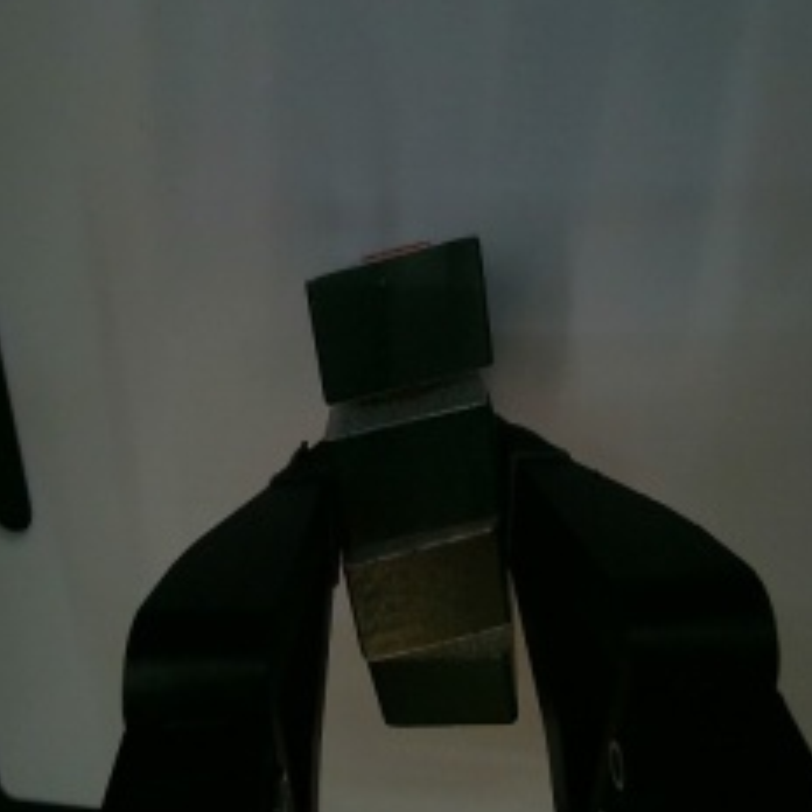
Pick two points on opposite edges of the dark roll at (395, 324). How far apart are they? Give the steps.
Physical size ≈ 3.3 cm
Endpoints: (315, 342), (483, 305)
Size in the image = √((483 − 315)² + (342 − 305)²) = 172 px
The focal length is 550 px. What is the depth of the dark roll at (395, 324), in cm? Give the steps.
Distance from the camera = focal length × physical size / size in the image = 550 × 3.3 / 172 = 10.6 cm
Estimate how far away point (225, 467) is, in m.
0.173
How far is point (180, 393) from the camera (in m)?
0.170
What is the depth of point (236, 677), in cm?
7.0
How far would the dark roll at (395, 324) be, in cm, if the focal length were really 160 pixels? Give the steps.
Distance from the camera = focal length × physical size / size in the image = 160 × 3.3 / 172 = 3.1 cm
